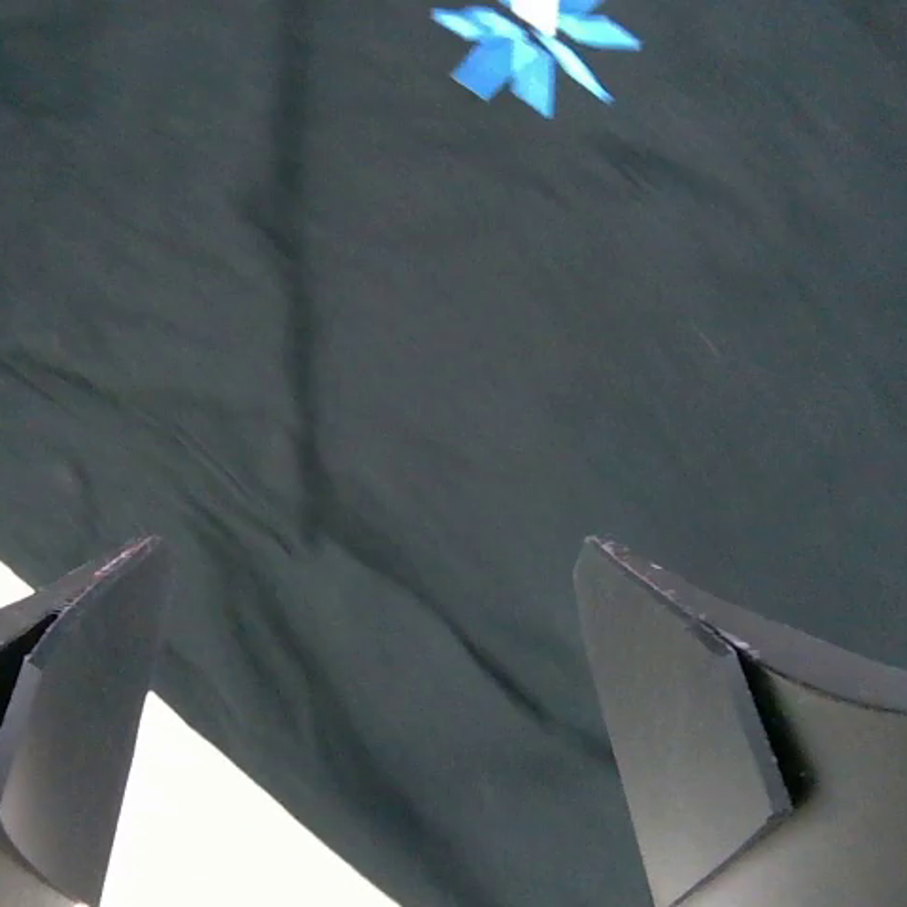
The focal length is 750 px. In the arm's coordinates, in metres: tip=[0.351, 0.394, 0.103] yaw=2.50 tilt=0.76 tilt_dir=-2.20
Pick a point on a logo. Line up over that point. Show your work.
Logo: pixel (535, 46)
Going straight down, the gripper lands at: (374, 486)
Error right in the picture ≈ 0.050 m
Error up in the picture ≈ 0.137 m
Picture right, in the arm's axes = (cos(yaw), sin(yaw)) = (cos(2.50), sin(2.50)) = (-0.801, 0.598)
Picture up, in the arm's axes = (-sin(yaw), cos(yaw)) = (-0.598, -0.801)
Move = error right × picture right + error up × picture up = 0.050 × (-0.801, 0.598) + 0.137 × (-0.598, -0.801) = (-0.122, -0.080) m
Target = tip + move = (0.351, 0.394) + (-0.122, -0.080) = (0.229, 0.314) m
Distance to move = √((-0.122)² + (-0.080)²) = 0.146 m
Lined up before moving (within 0.02 m)? 0.146 ≥ 0.02, so no
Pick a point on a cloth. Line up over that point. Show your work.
Cloth: pixel (393, 341)
Going straight down, the gripper lands at: (374, 486)
Error right in the picture ≈ 0.006 m
Error up in the picture ≈ 0.047 m
Picture right, in the arm's axes = (cos(yaw), sin(yaw)) = (cos(2.50), sin(2.50)) = (-0.801, 0.598)
Picture up, in the arm's axes = (-sin(yaw), cos(yaw)) = (-0.598, -0.801)
Move = error right × picture right + error up × picture up = 0.006 × (-0.801, 0.598) + 0.047 × (-0.598, -0.801) = (-0.033, -0.034) m
Target = tip + move = (0.351, 0.394) + (-0.033, -0.034) = (0.318, 0.360) m
Distance to move = √((-0.033)² + (-0.034)²) = 0.047 m
Lined up before moving (within 0.02 m)? 0.047 ≥ 0.02, so no
